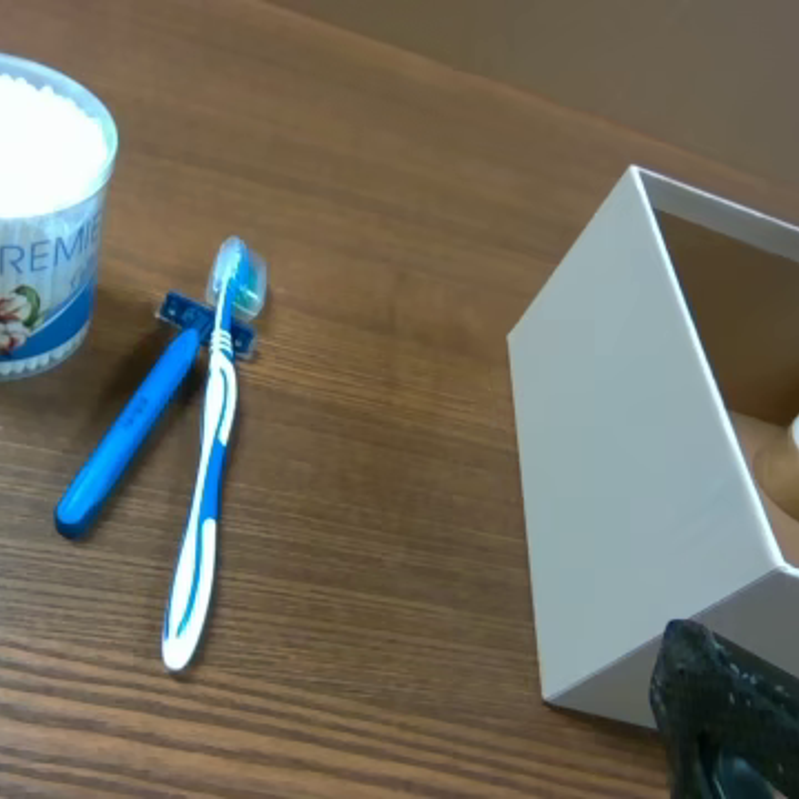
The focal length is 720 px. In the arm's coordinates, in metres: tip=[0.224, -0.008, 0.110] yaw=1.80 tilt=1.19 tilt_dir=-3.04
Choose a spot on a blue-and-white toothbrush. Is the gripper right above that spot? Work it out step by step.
Blue-and-white toothbrush: at (238, 274)
Going straight down, the gripper lands: below the image
Gap right in the image ≈ 0.000 m
Gap up in the image ≈ 0.204 m
Image right, in the arm's axes = (cos(yaw), sin(yaw)) = (cos(1.80), sin(1.80)) = (-0.227, 0.974)
Image up, in the arm's axes = (-sin(yaw), cos(yaw)) = (-0.974, -0.227)
Move = gap right · image right + gap up · image up = 0.000 · (-0.227, 0.974) + 0.204 · (-0.974, -0.227) = (-0.199, -0.046) m
Goal = tip + move = (0.224, -0.008) + (-0.199, -0.046) = (0.025, -0.054) m
Distance to move = √((-0.199)² + (-0.046)²) = 0.204 m
Lined up (within 0.02 m)? 0.204 ≥ 0.02, so no
